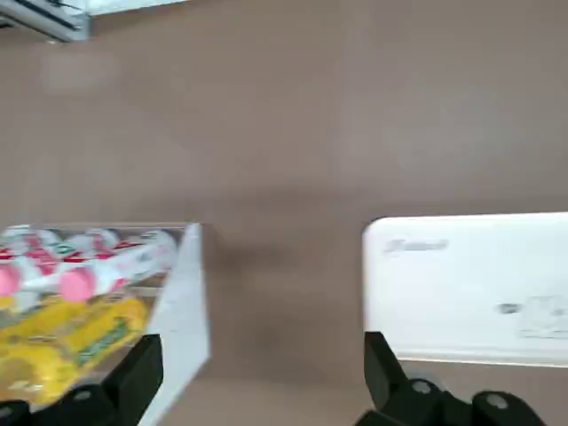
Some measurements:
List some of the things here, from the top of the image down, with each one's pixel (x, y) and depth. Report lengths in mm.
1. metal bracket: [52, 22], 526 mm
2. white bottle with pink cap: [149, 254], 503 mm
3. white bottle with pink cap: [35, 260], 449 mm
4. white plastic box: [486, 288], 493 mm
5. yellow snack package: [6, 303], 532 mm
6. yellow snack package: [53, 312], 468 mm

